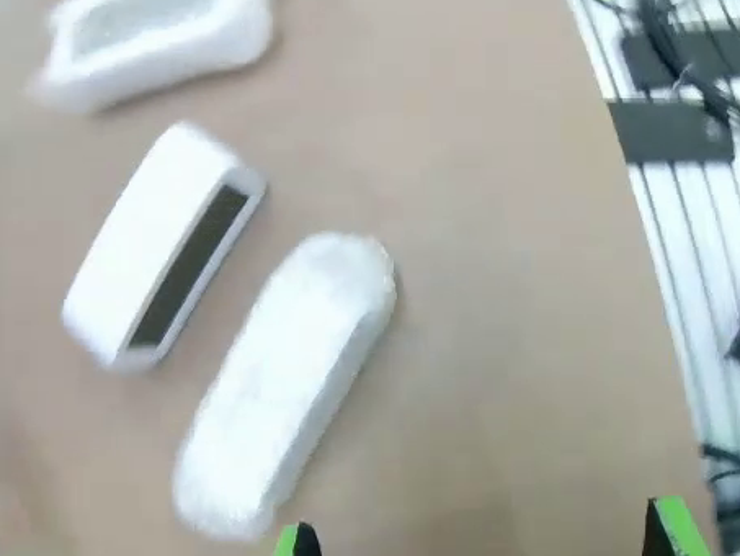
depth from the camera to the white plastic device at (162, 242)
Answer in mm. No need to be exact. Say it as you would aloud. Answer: Two hundred eighty-two millimetres
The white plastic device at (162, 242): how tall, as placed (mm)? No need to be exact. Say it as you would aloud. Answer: Seventy-one millimetres
